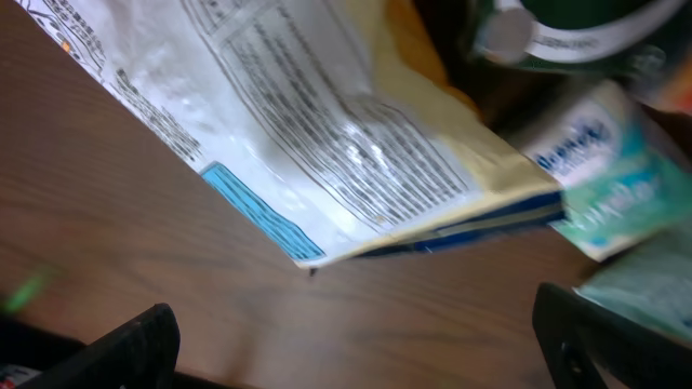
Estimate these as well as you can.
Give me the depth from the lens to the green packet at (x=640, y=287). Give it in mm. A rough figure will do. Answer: 180
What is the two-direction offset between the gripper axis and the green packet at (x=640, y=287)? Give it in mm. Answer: right 154, down 49
